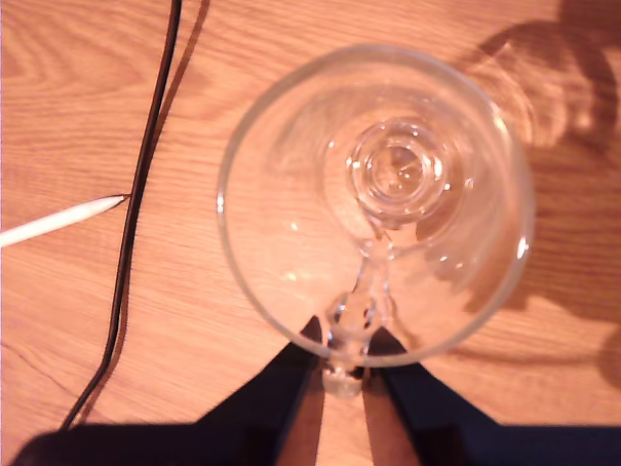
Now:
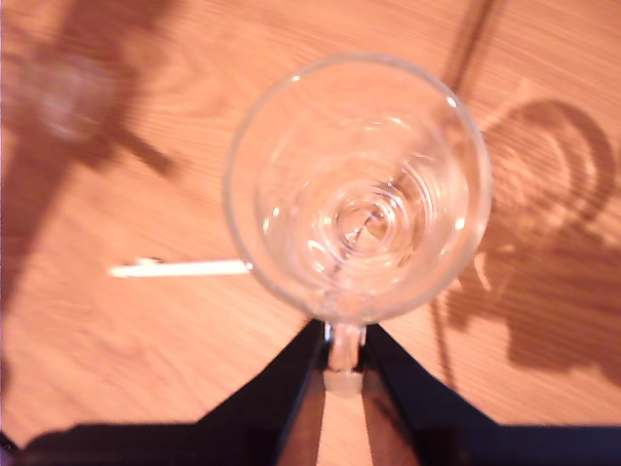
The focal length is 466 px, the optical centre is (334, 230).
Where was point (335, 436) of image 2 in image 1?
[183, 374]
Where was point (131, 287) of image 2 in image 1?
out of view
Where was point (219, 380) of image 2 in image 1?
[60, 350]
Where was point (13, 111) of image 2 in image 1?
out of view
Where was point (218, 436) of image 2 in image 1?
on the gripper
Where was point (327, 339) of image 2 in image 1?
moved
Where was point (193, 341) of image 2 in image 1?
[23, 317]
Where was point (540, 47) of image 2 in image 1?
out of view
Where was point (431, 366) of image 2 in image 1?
[253, 278]
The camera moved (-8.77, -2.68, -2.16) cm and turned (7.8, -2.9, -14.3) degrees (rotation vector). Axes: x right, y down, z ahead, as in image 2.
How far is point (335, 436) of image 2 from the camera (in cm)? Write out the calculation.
Same point in image 1: (183, 374)
Lens distortion: small
Without the rotation = (183, 374) rotated by (-7.8, 2.9, 14.3) degrees = (162, 402)
Shift in x = 162 - 335 = -173 px
Pixels from centre = 162 - 334 = -172 px
Depth = (focal length * move right - pixels from centre * move ahead) / shift = (466 * (-8.77) - (-172) * (-2.16)) / (-173) = (-4086.82 - 371.52) / (-173) = -4458.34 / (-173) = 25.8 cm
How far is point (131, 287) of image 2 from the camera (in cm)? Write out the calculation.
Same point in image 1: out of view, so can't triangulate
Depth by eye ~ 31.0 cm
